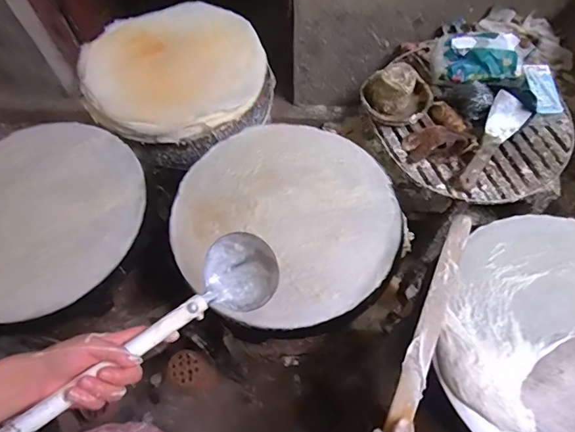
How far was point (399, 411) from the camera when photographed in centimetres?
51.7

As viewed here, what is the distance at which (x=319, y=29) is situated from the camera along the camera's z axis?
1.437m

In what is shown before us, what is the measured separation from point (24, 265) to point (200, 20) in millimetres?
668

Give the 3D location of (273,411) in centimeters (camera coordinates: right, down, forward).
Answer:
(-4.7, 62.5, 128.1)

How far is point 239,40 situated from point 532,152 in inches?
26.35

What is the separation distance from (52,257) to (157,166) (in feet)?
1.123

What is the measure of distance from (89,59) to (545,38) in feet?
4.368

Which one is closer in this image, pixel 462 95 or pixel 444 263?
pixel 444 263

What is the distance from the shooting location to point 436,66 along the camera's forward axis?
86.2 cm

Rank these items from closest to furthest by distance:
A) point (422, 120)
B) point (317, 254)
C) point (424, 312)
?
point (424, 312), point (317, 254), point (422, 120)

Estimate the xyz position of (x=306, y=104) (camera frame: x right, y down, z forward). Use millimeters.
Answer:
(77, -462, 1737)

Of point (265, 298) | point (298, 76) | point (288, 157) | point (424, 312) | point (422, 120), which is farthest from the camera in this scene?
point (298, 76)

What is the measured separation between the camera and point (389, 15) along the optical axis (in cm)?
139.0

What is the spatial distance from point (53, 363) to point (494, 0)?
149.0 cm

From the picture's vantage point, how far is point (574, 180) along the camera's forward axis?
1088 millimetres

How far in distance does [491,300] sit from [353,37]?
113.3cm

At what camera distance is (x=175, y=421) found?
1252mm

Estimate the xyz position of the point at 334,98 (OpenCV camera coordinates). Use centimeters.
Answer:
(19.1, -47.6, 171.5)

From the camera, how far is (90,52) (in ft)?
3.013

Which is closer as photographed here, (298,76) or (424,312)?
(424,312)

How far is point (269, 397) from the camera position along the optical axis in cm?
129.1

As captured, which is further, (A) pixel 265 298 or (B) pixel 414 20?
(B) pixel 414 20

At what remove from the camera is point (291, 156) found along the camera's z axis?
28.94 inches
